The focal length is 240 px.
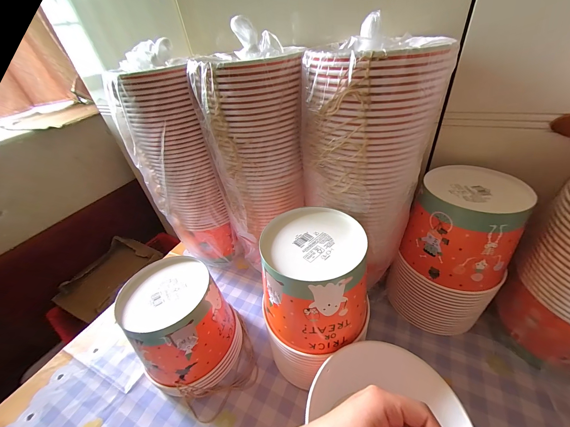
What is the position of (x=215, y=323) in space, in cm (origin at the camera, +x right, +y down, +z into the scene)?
(-10.7, 16.9, 37.0)

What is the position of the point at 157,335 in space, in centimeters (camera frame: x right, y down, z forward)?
(-16.2, 15.6, 30.7)

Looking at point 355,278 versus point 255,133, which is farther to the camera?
point 255,133

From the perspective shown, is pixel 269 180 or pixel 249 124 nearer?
pixel 249 124

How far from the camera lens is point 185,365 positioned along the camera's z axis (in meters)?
0.350

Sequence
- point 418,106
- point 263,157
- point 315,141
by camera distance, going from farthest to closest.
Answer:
point 263,157
point 315,141
point 418,106

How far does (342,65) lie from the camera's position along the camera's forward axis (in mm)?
248

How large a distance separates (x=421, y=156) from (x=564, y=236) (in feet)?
0.618

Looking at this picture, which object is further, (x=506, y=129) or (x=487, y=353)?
(x=487, y=353)

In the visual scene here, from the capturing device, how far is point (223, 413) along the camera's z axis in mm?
371

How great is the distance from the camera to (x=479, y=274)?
34.0 cm

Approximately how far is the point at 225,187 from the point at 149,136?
0.516 feet

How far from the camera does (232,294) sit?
0.543 meters

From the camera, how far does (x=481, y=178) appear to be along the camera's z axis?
37.2 centimetres

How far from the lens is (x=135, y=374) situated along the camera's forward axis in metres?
0.420

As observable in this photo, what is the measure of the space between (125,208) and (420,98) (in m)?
1.162

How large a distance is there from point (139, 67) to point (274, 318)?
0.424 meters

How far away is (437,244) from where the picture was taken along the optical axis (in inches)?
13.86

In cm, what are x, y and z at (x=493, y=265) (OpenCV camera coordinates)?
(28.9, 7.2, 33.4)

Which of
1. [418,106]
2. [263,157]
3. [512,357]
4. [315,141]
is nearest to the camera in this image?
[418,106]

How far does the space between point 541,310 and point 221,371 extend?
0.497 metres

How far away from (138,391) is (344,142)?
1.660 feet

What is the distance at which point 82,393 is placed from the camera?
40.4cm
